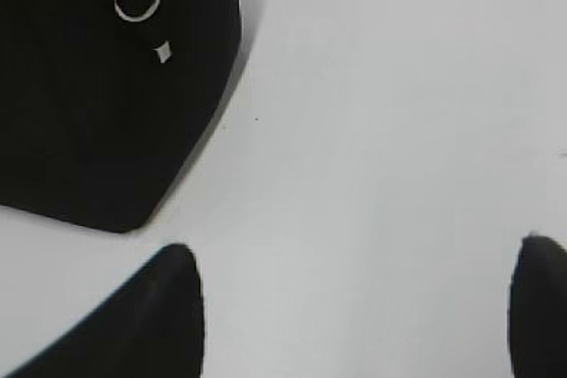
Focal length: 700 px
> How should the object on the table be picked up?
Grip it gently by an edge
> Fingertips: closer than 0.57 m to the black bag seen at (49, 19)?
Yes.
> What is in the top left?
A flat black item, possibly a bag
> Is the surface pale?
Yes, the surface is white or light grey.
